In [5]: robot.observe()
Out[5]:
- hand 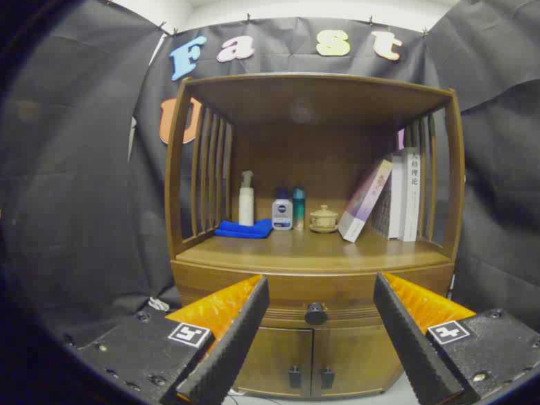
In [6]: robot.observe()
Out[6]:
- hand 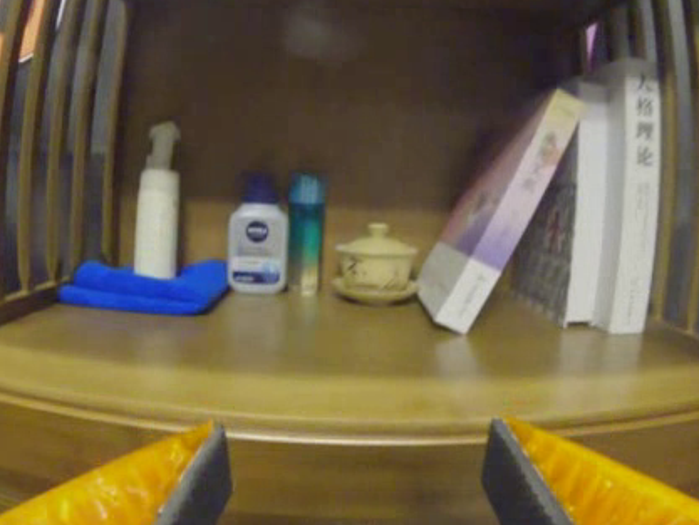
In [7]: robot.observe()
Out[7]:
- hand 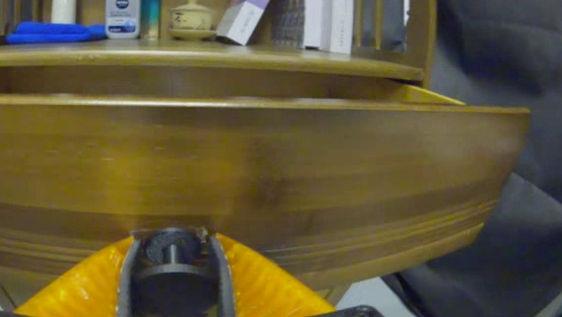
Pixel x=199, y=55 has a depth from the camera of 244 mm.
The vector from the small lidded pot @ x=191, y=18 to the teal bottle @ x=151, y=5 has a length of 94 mm.
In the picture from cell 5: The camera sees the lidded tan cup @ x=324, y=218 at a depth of 619 mm.
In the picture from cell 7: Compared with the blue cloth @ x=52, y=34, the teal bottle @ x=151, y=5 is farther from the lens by 131 mm.
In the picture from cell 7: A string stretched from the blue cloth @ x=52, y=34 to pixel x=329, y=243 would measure 463 mm.
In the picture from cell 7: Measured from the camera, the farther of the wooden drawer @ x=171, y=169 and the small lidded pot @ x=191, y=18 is the small lidded pot.
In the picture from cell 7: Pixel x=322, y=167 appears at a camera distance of 156 mm.
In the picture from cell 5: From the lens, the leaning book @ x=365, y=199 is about 498 mm away.
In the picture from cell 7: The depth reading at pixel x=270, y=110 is 132 mm.
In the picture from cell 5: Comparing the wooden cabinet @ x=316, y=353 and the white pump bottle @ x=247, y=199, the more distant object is the white pump bottle.
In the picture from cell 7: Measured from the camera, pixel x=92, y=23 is 462 mm away.
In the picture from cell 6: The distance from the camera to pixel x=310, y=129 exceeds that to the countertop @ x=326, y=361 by 216 mm.
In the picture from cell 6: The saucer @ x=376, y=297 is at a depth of 532 mm.
